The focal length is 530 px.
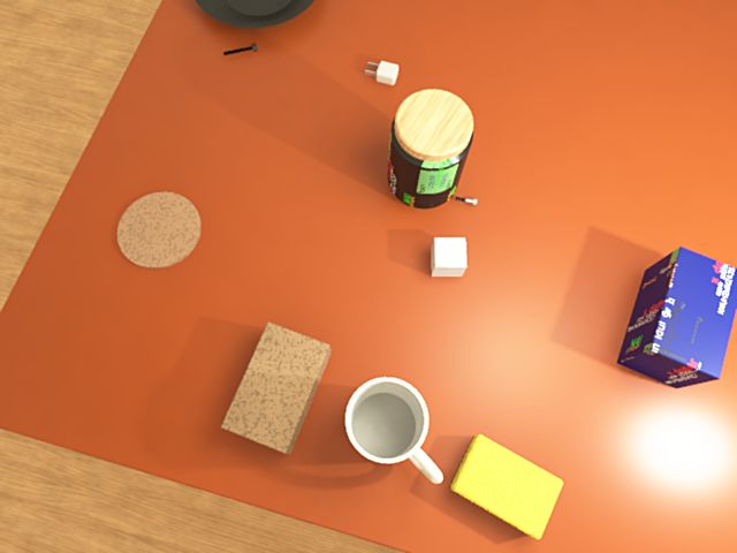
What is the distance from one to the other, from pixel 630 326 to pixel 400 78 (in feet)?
1.357

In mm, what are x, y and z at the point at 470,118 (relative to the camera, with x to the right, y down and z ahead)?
(103, -160, 535)

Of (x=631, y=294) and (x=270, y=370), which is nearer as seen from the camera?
(x=270, y=370)

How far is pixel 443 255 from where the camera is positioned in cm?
57.8

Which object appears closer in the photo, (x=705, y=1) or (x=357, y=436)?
(x=357, y=436)

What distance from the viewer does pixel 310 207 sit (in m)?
0.633

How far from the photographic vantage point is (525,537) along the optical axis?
0.519 metres

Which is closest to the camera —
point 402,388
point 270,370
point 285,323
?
point 402,388

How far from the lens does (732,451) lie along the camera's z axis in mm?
546

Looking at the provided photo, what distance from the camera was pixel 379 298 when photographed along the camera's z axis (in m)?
0.597

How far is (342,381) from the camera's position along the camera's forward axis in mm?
567

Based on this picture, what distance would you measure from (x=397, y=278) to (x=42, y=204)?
131.5cm

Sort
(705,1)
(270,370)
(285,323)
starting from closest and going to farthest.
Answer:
(270,370) < (285,323) < (705,1)

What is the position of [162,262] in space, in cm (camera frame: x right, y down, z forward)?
(-23.5, -1.6, 60.6)

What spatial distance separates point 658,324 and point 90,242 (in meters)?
0.619

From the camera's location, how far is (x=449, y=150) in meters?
0.522

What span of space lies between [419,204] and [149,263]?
318 millimetres

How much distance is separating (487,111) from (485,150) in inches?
2.29

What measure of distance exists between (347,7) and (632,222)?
0.472 m

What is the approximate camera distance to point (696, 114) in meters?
0.678

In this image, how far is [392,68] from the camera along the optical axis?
676 millimetres

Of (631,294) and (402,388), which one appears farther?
(631,294)

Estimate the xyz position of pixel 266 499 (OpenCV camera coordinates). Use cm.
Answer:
(-10.2, 22.2, 52.9)
